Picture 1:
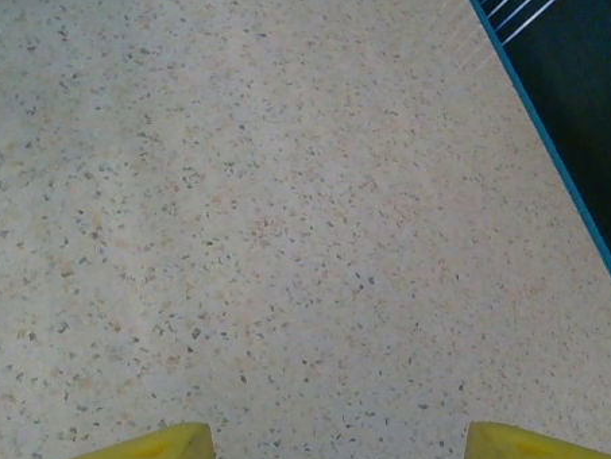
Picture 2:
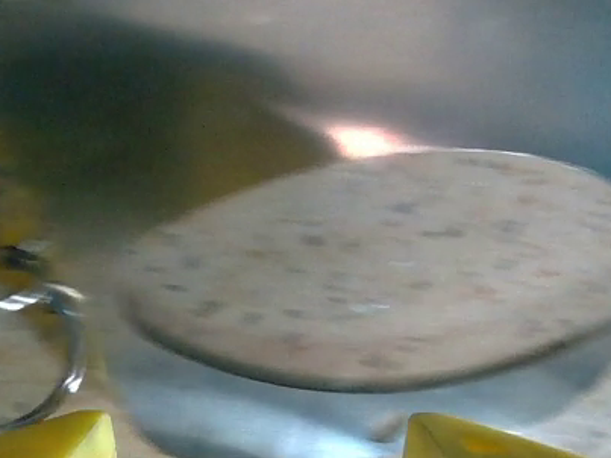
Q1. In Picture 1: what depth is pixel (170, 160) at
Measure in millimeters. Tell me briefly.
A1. I'd estimate 261mm.

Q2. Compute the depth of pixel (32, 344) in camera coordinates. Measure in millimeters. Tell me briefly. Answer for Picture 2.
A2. Depth: 90mm.

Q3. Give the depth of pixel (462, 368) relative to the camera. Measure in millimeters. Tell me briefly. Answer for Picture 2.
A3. Looks like 129mm.

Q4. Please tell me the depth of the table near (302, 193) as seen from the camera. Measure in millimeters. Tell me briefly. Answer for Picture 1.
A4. That's 294mm.

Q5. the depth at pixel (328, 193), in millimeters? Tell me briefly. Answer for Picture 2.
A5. Pixel (328, 193) sits about 95mm away.

